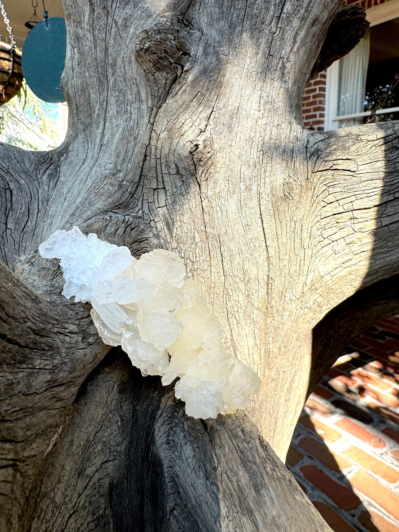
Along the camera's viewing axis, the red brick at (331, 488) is five feet out.
